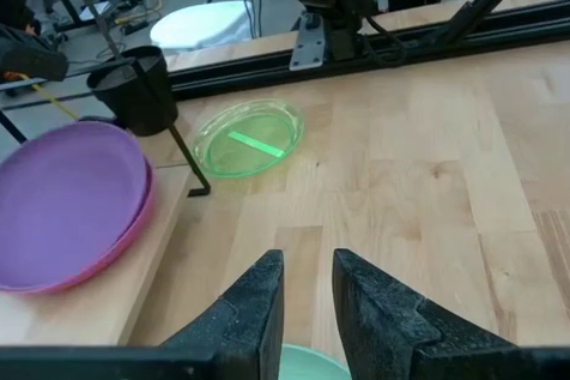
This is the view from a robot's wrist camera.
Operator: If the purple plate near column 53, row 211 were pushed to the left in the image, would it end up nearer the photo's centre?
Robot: No
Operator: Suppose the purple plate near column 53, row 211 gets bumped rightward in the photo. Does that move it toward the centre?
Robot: Yes
